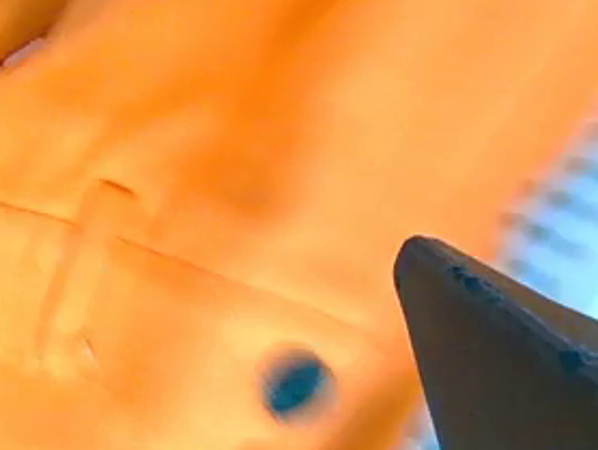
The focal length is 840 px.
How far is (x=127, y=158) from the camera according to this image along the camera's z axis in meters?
0.228

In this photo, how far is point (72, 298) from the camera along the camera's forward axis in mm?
232

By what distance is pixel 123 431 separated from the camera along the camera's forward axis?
233mm

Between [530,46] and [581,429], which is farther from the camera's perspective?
[530,46]

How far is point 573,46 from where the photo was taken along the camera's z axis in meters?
0.221

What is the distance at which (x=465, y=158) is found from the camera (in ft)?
0.748

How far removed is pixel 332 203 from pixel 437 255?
8.6 centimetres

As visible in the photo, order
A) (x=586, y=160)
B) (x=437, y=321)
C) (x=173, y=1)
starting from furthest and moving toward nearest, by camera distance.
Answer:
(x=586, y=160) > (x=173, y=1) > (x=437, y=321)

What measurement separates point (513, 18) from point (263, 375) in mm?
113

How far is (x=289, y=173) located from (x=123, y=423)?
83 millimetres

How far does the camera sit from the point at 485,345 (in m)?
0.119

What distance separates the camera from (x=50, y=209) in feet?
0.750

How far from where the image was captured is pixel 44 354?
235mm

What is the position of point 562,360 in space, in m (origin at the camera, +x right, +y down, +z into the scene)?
(0.028, 0.014, 0.097)

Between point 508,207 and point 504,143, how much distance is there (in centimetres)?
2.1

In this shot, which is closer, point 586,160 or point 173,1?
point 173,1

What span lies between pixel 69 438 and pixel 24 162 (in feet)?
0.258

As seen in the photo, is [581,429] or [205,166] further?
[205,166]

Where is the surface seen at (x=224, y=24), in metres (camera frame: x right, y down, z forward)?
(-0.020, -0.053, 0.217)

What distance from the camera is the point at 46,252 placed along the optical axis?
23.0 cm

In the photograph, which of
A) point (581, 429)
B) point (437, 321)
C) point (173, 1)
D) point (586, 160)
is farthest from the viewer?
point (586, 160)

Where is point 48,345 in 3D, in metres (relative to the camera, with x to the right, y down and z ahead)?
(-0.071, 0.034, 0.234)

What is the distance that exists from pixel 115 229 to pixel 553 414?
0.153 meters
